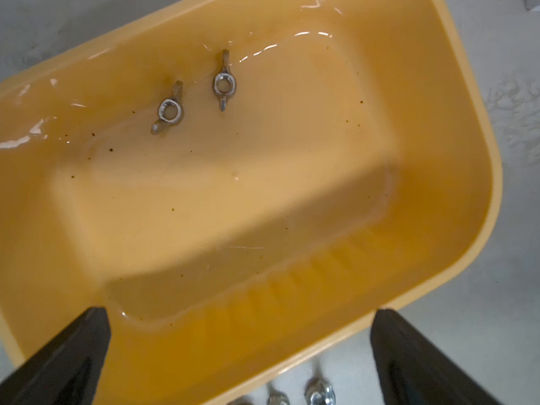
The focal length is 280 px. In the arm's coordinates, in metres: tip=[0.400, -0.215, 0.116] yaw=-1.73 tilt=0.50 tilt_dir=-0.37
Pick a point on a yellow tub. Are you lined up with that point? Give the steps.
Yellow tub: pixel (240, 230)
Going straight down, the gripper lands at: (229, 248)
Gap right in the picture ~ 0.007 m
Gap up in the picture ~ 0.010 m
Picture right, in the arm's axes = (cos(yaw), sin(yaw)) = (cos(-1.73), sin(-1.73)) = (-0.159, -0.987)
Picture up, in the arm's axes = (-sin(yaw), cos(yaw)) = (0.987, -0.159)
Move = gap right * picture right + gap up * picture up = 0.007 * (-0.159, -0.987) + 0.010 * (0.987, -0.159) = (0.009, -0.008) m
Goal = tip + move = (0.400, -0.215) + (0.009, -0.008) = (0.409, -0.223) m
Distance to move = sqrt(0.009**2 + (-0.008)**2) = 0.012 m
Lined up (within 0.02 m)? 0.012 < 0.02, so yes
